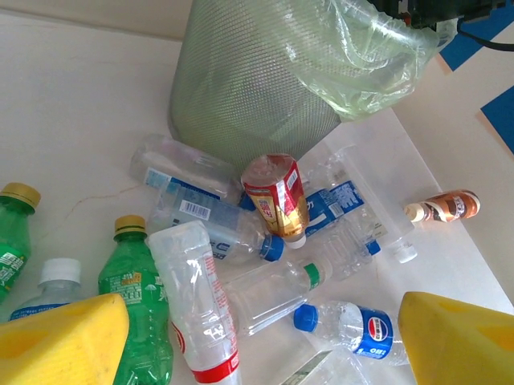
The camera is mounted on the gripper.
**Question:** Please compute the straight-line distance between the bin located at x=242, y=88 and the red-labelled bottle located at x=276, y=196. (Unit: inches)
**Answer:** 4.7

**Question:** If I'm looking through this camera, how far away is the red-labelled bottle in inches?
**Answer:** 13.6

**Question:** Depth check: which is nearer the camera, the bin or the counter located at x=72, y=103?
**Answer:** bin

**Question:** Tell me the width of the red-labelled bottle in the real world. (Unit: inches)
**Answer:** 2.3

